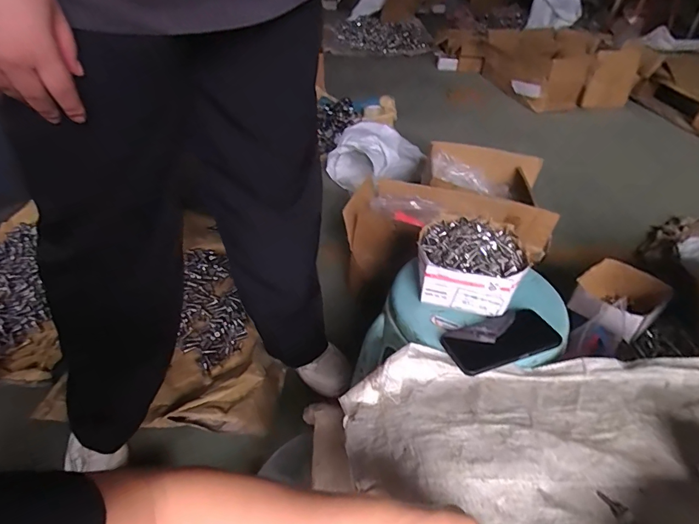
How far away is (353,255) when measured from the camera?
107.1cm

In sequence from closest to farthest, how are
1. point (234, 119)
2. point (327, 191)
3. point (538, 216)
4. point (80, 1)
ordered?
point (80, 1) → point (234, 119) → point (538, 216) → point (327, 191)

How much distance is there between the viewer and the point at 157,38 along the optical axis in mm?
382

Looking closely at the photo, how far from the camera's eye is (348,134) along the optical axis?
5.189ft

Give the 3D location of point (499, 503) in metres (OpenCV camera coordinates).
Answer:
(0.158, 0.258, 0.461)

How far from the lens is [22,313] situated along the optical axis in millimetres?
1036

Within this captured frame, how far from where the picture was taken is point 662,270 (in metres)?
1.310

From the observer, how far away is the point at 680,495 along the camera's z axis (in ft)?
1.583

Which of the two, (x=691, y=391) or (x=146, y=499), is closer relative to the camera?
(x=146, y=499)

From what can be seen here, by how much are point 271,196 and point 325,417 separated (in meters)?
0.381

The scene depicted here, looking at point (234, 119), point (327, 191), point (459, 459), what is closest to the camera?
point (459, 459)

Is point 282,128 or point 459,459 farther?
point 282,128

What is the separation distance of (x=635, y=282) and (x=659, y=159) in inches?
50.25

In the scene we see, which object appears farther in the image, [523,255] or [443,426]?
[523,255]

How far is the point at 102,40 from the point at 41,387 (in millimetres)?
825

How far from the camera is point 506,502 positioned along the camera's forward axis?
1.524ft

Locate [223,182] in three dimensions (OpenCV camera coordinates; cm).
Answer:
(-21.0, -13.2, 68.1)

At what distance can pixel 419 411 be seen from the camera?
1.787ft

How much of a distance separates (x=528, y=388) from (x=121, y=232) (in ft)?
2.039

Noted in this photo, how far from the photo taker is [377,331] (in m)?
0.756

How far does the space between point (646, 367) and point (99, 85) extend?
76.8 cm

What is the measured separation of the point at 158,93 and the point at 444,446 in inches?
20.69

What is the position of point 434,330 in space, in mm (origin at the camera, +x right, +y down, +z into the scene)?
(130, 106, 663)
